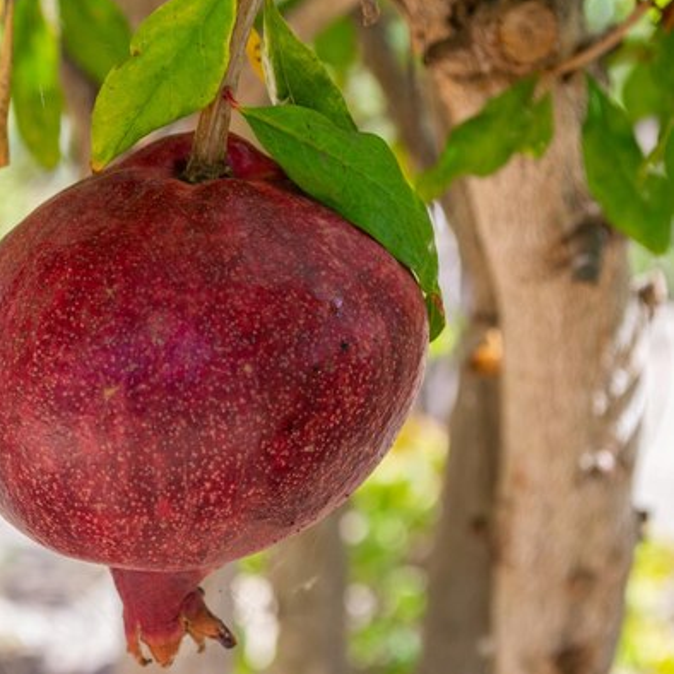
**Give your best guess for how wide the pomegranate at pixel (180, 377) is.**
Around 0.09m.

**Now determine: the pomegranate at pixel (180, 377) or the twig at pixel (601, 43), which is farther from the camera?**
The twig.

**distance from the sunlit leaf at pixel (354, 187) to the pomegranate at pixel (180, 377)?**
Around 0.06m.

